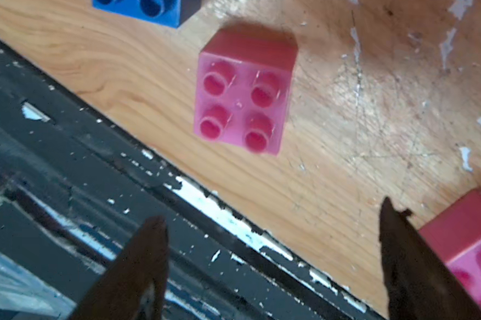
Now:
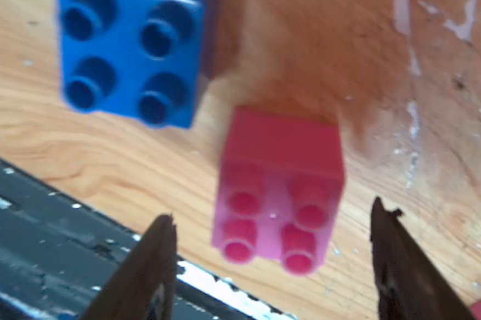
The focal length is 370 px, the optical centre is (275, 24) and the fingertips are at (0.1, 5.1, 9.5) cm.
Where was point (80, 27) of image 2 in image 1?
out of view
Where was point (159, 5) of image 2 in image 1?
out of view
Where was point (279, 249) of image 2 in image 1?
[242, 131]
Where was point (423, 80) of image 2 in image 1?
[360, 8]
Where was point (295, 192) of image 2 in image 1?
[254, 82]
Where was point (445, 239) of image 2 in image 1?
[391, 158]
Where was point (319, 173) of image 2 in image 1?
[275, 70]
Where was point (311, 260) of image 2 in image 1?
[266, 141]
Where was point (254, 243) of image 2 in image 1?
[223, 124]
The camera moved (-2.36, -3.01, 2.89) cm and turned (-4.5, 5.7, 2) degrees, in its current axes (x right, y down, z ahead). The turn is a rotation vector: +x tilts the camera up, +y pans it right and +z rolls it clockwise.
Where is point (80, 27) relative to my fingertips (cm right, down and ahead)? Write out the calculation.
Match in image 1: out of view, so can't triangulate
Depth by eye: about 8.1 cm
Right of the camera = (x - centre x) * depth / focal length = (80 - 275) * 8.1 / 370 = -4.3 cm
Down from the camera = (y - centre y) * depth / focal length = (27 - 24) * 8.1 / 370 = 0.1 cm
Offset = (right, down, depth) - fingertips = (-4.3, 0.1, 8.1) - (0.1, 5.1, 9.5) = (-4.4, -5.0, -1.4) cm
Would the fingertips close on that exact spot? no
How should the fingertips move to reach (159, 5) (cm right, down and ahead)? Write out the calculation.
Match in image 1: out of view, so can't triangulate
Depth by eye: about 7.8 cm
Right of the camera = (x - centre x) * depth / focal length = (159 - 275) * 7.8 / 370 = -2.4 cm
Down from the camera = (y - centre y) * depth / focal length = (5 - 24) * 7.8 / 370 = -0.4 cm
Offset = (right, down, depth) - fingertips = (-2.4, -0.4, 7.8) - (0.1, 5.1, 9.5) = (-2.5, -5.5, -1.7) cm
Would the fingertips close on that exact spot? no
